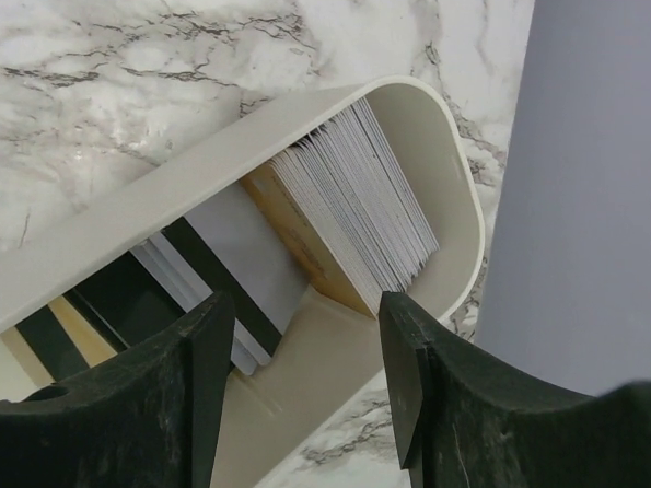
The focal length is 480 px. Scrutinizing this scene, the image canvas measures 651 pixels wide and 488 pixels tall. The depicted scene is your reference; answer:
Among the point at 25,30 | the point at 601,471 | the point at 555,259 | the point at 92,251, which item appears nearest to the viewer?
the point at 601,471

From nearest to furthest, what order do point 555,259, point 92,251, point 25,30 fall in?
point 92,251
point 25,30
point 555,259

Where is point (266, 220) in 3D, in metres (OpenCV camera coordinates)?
(-0.027, -0.011, 0.221)

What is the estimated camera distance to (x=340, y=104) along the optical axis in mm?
157

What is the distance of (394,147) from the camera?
19.8 centimetres

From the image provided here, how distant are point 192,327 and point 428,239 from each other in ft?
0.41

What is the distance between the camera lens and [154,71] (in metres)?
0.20

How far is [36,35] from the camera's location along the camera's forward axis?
171 mm

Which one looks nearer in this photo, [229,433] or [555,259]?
[229,433]

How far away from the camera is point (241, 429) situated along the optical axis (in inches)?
7.57

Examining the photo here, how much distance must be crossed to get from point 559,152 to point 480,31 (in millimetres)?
104

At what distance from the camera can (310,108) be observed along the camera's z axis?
6.75 inches

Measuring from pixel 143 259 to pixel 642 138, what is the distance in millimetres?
297

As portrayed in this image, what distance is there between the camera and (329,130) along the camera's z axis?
0.579 feet

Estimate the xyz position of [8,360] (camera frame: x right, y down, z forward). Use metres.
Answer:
(-0.122, 0.045, 0.182)

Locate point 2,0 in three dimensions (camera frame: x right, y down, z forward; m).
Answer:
(-0.113, -0.085, 0.164)

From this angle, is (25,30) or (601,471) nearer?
(601,471)

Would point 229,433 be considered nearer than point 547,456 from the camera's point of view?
No

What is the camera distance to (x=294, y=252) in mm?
224

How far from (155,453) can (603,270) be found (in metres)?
0.31

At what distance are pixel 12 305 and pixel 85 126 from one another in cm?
9.0

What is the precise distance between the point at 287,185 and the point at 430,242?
71 mm

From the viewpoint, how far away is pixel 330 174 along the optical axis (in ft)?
0.60
